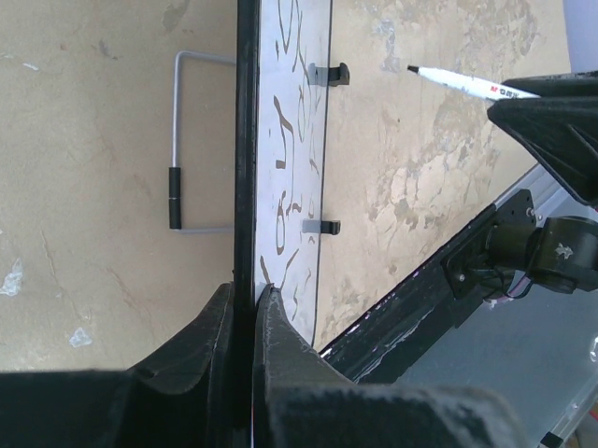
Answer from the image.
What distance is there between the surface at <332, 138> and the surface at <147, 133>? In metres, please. 0.191m
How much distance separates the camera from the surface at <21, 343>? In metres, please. 0.295m
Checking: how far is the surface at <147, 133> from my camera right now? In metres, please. 0.325m
